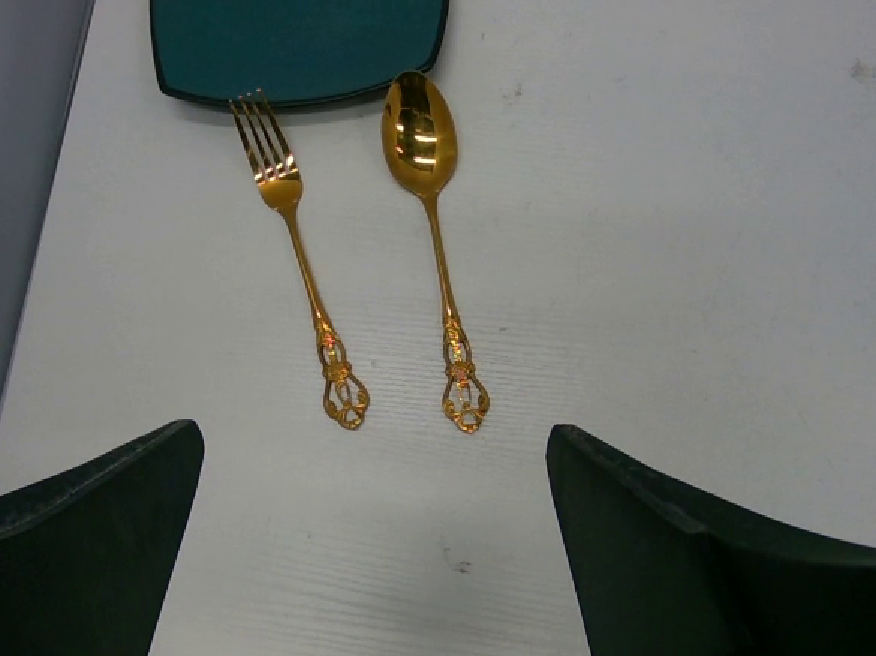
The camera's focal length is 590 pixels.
> A crop window starts centred on the image; to move it farther from the gold fork at [304, 270], should it slide left or right?
right
> If every pixel's y were replaced by height minus y, which side would the gold fork at [304, 270] land on, left or right?
left
